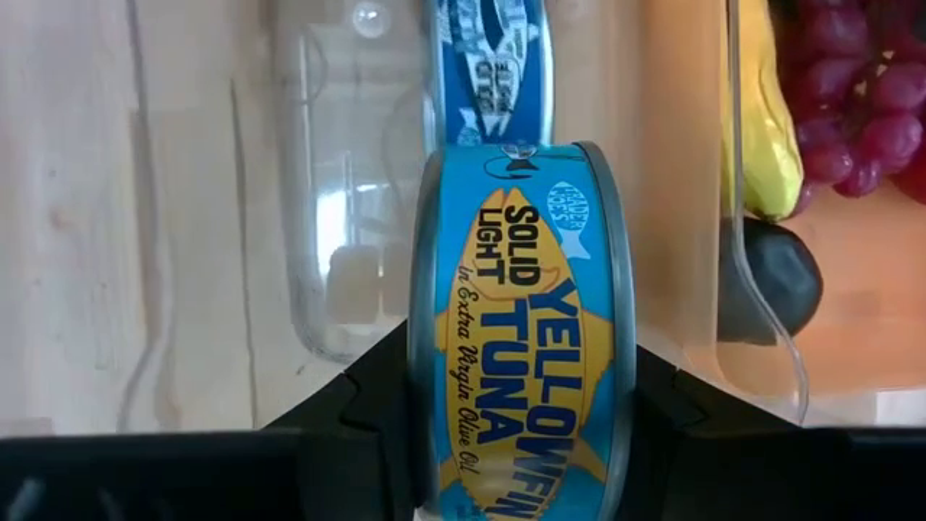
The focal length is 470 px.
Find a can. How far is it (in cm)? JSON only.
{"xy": [523, 335], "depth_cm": 6.9}
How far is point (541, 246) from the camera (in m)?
0.073
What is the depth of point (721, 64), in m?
0.163
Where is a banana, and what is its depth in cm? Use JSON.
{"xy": [773, 171], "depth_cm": 17.7}
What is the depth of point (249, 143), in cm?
20.8
